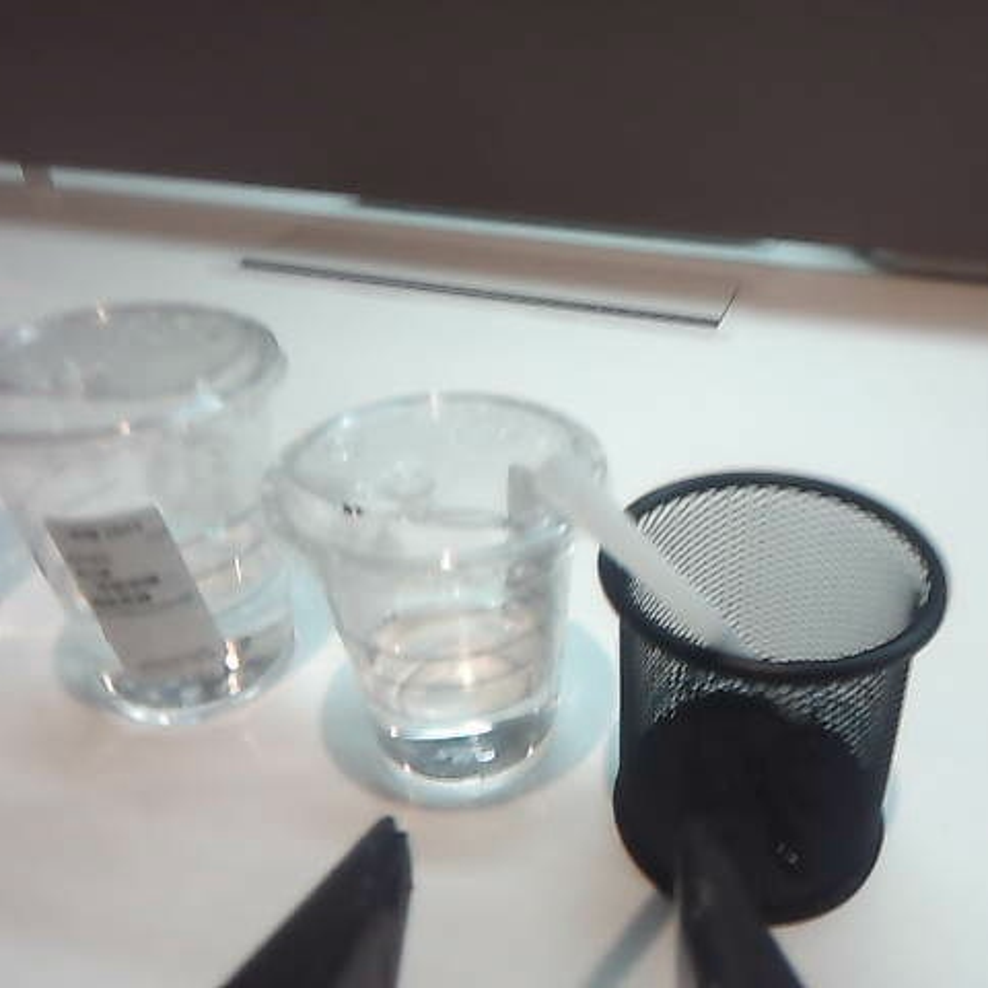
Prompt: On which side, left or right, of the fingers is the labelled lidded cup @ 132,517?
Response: Confirmed: left.

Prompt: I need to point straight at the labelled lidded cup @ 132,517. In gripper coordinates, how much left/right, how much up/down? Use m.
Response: It's 0.139 m left and 0.066 m down in the gripper's frame.

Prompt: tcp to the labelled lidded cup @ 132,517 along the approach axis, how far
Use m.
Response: 0.161 m along the approach axis.

